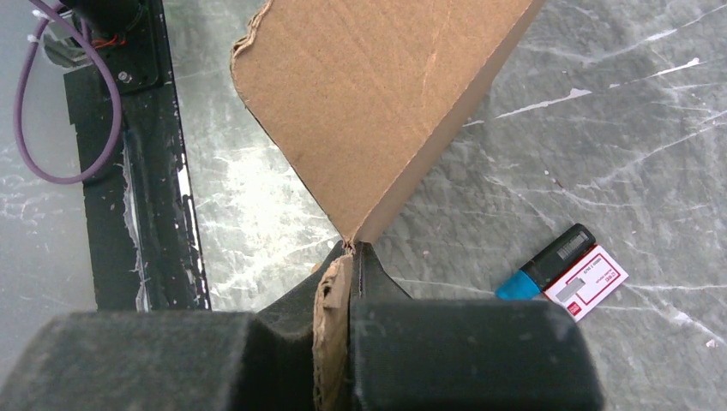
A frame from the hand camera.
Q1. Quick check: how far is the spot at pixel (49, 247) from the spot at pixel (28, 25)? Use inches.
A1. approximately 10.9 in

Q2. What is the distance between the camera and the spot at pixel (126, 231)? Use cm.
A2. approximately 39.3 cm

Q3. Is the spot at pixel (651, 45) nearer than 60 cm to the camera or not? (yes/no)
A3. yes

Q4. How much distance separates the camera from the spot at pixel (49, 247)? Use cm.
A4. approximately 39.8 cm

